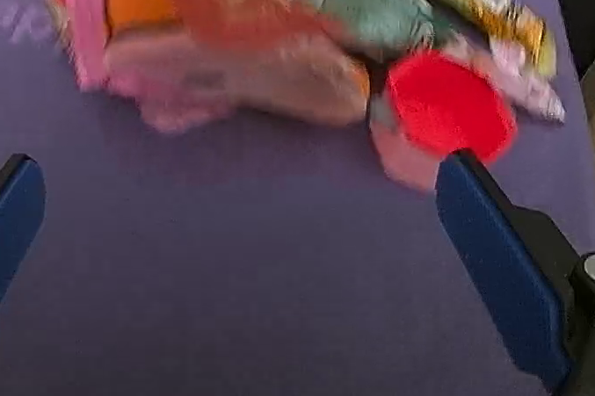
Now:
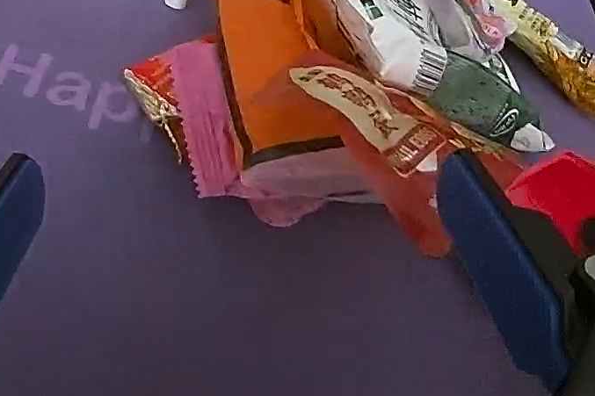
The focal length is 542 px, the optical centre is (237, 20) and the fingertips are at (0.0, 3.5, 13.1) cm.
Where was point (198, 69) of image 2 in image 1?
out of view
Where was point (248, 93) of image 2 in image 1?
[124, 1]
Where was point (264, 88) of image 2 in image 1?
out of view
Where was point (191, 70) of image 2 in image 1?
out of view
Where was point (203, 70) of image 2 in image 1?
out of view
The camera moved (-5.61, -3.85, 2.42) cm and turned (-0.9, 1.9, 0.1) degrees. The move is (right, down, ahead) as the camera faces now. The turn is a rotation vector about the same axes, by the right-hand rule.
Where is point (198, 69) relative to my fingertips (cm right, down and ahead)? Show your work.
Same point in image 1: out of view, so can't triangulate
Estimated depth: about 19.2 cm
Right of the camera = (x - centre x) * depth / focal length = (198 - 237) * 19.2 / 542 = -1.4 cm
Down from the camera = (y - centre y) * depth / focal length = (69 - 20) * 19.2 / 542 = 1.7 cm
From the fingertips = (right, down, depth) - fingertips = (-1.4, 1.7, 19.2) - (0.0, 3.5, 13.1) = (-1.4, -1.8, 6.1) cm
Between the fingers? no
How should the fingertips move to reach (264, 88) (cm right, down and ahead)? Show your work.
Same point in image 1: out of view, so can't triangulate
Estimated depth: about 17.3 cm
Right of the camera = (x - centre x) * depth / focal length = (264 - 237) * 17.3 / 542 = 0.9 cm
Down from the camera = (y - centre y) * depth / focal length = (88 - 20) * 17.3 / 542 = 2.2 cm
From the fingertips = (right, down, depth) - fingertips = (0.9, 2.2, 17.3) - (0.0, 3.5, 13.1) = (0.9, -1.3, 4.2) cm
Between the fingers? no
